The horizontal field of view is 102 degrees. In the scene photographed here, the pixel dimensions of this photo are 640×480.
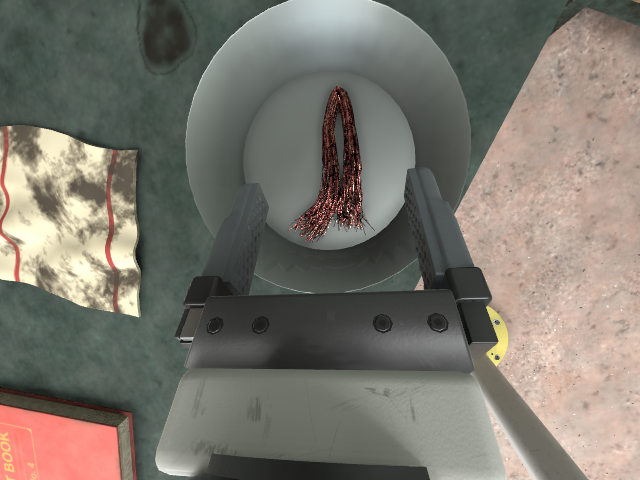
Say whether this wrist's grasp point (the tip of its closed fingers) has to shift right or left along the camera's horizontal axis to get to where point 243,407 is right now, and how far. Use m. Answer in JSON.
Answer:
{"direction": "left", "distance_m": 0.023}

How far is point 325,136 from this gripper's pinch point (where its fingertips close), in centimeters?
12.8

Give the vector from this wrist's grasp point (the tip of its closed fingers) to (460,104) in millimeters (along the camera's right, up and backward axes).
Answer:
(93, 71, -57)

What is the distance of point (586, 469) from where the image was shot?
1.154 m

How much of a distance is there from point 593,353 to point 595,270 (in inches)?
13.88

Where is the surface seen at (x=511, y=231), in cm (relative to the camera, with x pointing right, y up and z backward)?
(75.4, 3.3, -103.0)

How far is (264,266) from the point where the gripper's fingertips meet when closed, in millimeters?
128

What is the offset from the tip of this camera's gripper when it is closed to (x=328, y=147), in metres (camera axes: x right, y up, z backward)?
(0.002, 0.059, -0.110)

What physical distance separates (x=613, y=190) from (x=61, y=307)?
1.560m

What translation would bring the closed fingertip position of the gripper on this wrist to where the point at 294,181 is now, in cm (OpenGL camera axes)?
(-3.1, 3.3, -13.2)

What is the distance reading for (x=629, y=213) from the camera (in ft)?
3.167

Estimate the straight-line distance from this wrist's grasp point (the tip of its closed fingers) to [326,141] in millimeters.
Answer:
126

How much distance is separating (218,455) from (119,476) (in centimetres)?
44.5

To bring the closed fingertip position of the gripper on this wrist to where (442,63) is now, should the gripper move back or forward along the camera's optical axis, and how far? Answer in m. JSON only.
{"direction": "forward", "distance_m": 0.054}

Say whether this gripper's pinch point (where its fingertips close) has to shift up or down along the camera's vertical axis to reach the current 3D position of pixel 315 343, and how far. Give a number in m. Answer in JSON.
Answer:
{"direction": "down", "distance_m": 0.050}

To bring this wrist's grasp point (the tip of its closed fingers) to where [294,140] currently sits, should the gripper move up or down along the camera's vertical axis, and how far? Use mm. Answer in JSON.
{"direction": "up", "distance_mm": 71}

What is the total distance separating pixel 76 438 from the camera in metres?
0.329

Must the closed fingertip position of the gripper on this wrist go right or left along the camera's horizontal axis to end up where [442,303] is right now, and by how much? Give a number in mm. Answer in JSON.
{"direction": "right", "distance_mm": 25}

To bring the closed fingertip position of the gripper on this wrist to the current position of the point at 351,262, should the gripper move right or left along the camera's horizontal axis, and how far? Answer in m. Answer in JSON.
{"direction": "right", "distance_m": 0.023}

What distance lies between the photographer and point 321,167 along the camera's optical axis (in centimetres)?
25.4
